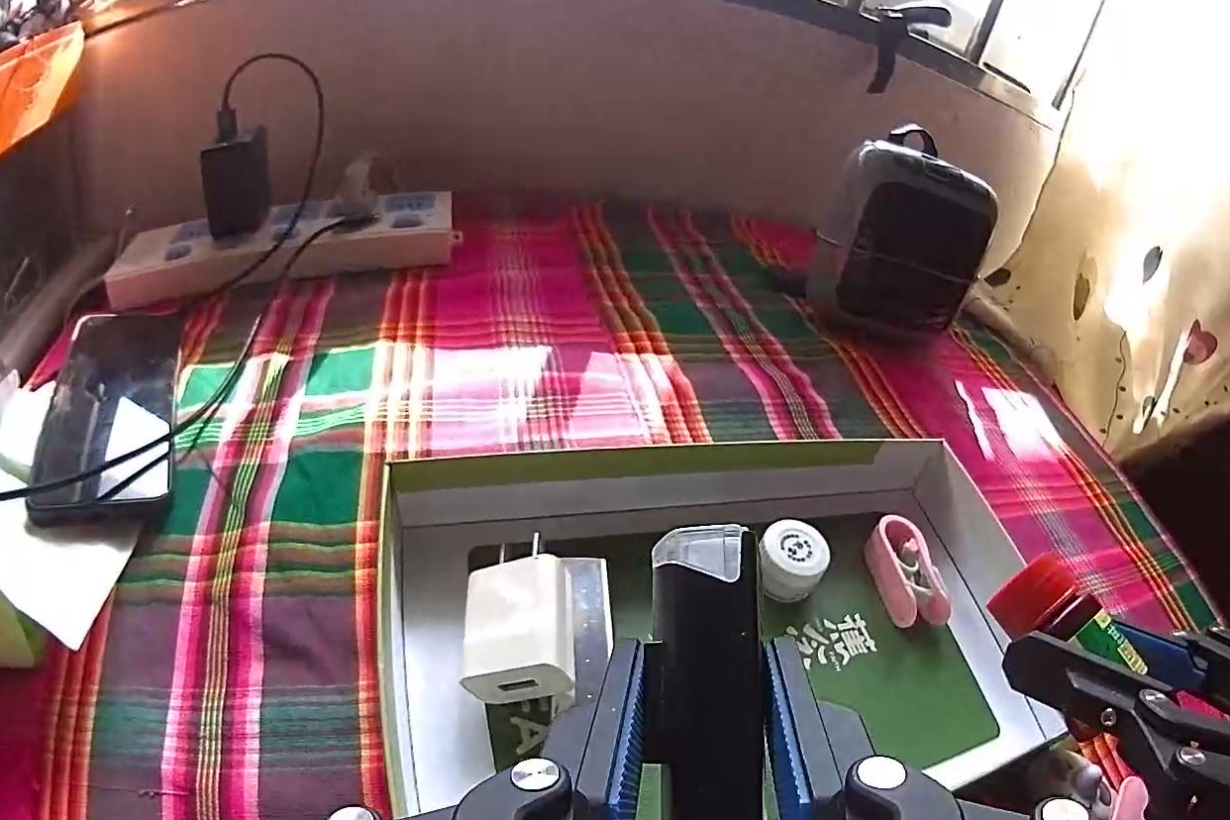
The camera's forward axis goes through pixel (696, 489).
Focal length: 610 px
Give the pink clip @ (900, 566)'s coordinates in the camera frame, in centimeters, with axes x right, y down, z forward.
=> (8.2, 2.7, 23.7)
